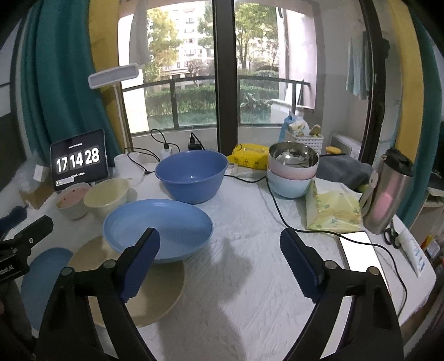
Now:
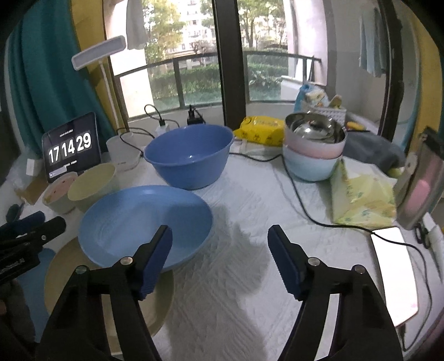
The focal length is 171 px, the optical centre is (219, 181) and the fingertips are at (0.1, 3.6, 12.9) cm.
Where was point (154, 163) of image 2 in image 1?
[165, 181]
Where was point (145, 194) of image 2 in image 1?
[157, 206]
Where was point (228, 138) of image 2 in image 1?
[224, 164]
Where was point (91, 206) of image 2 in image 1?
[109, 213]
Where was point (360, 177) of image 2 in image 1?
[328, 192]
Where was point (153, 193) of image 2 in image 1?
[163, 205]
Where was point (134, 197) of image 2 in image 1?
[147, 207]
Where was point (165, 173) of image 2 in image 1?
[172, 189]
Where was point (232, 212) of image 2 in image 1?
[226, 221]
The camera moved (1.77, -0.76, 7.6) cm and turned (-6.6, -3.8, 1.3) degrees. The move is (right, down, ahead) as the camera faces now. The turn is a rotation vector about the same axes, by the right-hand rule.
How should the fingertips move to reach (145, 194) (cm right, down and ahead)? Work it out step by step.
Same point in image 1: (157, 206)
Lens distortion: small
With the camera's turn undone = (157, 206) rotated by (6.6, 3.8, -1.3) degrees = (170, 187)
Disparity in x = 170 - 145 = 25 px
Pixels from centre = 170 - 219 = -49 px
Depth = (focal length × move right - pixels from centre × move ahead) / disparity = (171 × 1.77 - (-49) × 7.6) / 25 = (302.67 - (-372.4)) / 25 = 675.07 / 25 = 27.0 cm
Right of the camera ≈ -12.5 cm
Down from the camera ≈ 2.3 cm
From the fingertips = (right, down, depth) - fingertips = (-12.5, 2.3, 27.0) - (0.1, 3.6, 12.9) = (-12.6, -1.3, 14.1) cm
Between the fingers? no
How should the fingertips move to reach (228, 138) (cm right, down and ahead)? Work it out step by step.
Same point in image 1: (224, 164)
Lens distortion: small
With the camera's turn undone = (224, 164) rotated by (6.6, 3.8, -1.3) degrees = (235, 143)
Disparity in x = 235 - 228 = 7 px, too small to triangulate
Depth by eye ≈ 31.2 cm
Right of the camera = (x - centre x) × depth / focal length = (228 - 219) × 31.2 / 171 = 1.6 cm
Down from the camera = (y - centre y) × depth / focal length = (138 - 181) × 31.2 / 171 = -7.8 cm
From the fingertips = (right, down, depth) - fingertips = (1.6, -7.8, 31.2) - (0.1, 3.6, 12.9) = (1.5, -11.4, 18.3) cm
Between the fingers? no
